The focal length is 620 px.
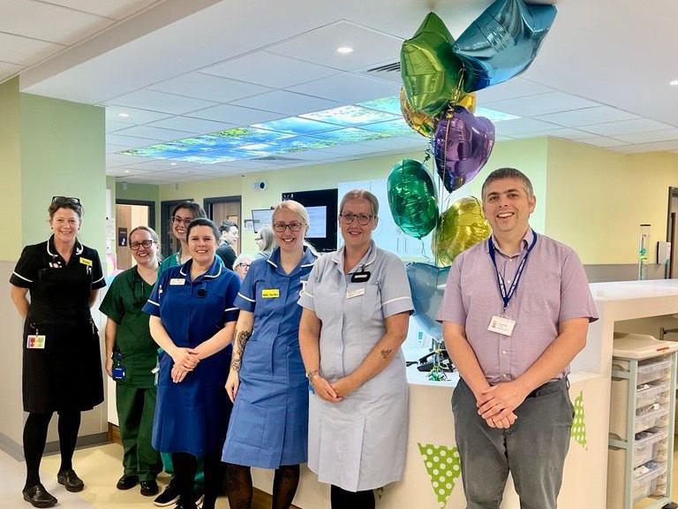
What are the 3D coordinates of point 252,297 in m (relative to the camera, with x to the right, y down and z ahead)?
(-0.37, 0.19, 2.69)

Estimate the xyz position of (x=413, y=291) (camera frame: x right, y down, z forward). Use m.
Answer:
(0.32, 0.16, 2.67)

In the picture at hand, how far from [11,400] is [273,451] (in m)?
2.49

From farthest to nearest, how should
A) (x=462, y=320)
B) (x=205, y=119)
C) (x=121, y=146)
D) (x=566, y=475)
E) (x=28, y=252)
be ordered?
(x=121, y=146)
(x=205, y=119)
(x=28, y=252)
(x=566, y=475)
(x=462, y=320)

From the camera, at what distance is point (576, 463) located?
256cm

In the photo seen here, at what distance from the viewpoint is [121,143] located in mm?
6368

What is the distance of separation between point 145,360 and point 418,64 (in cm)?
208

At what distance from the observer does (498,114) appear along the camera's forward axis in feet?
16.7

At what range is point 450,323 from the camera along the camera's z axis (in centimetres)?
210

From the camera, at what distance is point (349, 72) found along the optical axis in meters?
3.72

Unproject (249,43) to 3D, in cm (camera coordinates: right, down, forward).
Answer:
(-45, -105, 310)

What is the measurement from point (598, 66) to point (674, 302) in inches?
54.1

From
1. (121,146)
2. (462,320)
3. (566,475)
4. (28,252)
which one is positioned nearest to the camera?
(462,320)

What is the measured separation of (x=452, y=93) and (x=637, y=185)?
5.40m

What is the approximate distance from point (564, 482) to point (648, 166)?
229 inches

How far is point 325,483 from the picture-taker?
282 cm

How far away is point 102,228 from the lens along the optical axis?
4.27 metres

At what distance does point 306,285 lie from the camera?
249 centimetres

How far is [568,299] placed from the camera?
1.99 m

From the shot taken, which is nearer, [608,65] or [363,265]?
[363,265]

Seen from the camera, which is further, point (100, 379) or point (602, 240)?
point (602, 240)

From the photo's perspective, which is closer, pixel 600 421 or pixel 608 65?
pixel 600 421

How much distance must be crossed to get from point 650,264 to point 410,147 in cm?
323
